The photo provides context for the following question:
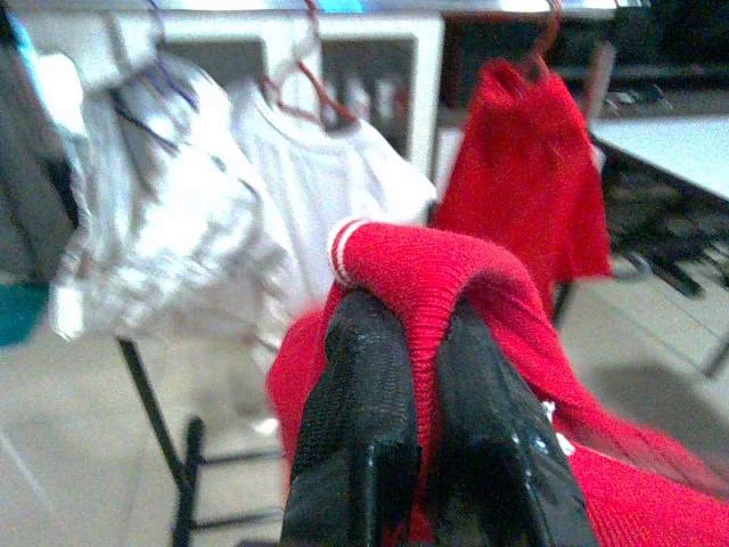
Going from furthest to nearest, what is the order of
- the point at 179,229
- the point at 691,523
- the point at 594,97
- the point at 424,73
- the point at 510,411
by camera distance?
1. the point at 424,73
2. the point at 594,97
3. the point at 179,229
4. the point at 691,523
5. the point at 510,411

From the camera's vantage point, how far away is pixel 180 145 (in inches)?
17.90

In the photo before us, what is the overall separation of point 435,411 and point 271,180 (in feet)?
1.881

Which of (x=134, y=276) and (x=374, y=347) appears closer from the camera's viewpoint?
(x=374, y=347)

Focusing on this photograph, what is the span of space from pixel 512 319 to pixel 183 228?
0.435 metres

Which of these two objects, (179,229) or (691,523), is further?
(179,229)

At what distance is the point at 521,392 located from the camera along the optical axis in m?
0.064

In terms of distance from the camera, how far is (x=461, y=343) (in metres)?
0.068

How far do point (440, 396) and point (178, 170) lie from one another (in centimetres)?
45.2

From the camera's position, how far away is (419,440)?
6.6 cm

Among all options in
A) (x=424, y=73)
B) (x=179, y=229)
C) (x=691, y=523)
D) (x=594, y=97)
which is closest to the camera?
(x=691, y=523)

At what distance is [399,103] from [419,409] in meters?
1.203

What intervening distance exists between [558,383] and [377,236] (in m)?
0.050

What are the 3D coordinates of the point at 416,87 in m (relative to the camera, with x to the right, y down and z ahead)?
(0.118, -0.459, 1.122)

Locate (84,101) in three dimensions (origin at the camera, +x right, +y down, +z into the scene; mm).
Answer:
(-312, -192, 506)

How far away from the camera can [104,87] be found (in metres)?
0.521

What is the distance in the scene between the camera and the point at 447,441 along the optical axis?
61 mm

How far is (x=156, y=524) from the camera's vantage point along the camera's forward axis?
2.877 feet

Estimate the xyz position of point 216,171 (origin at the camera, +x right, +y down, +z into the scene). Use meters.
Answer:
(-0.151, -0.104, 0.462)

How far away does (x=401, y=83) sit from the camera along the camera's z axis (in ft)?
3.772

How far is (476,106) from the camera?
2.061 feet

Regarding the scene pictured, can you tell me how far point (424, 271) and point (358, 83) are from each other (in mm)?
1152
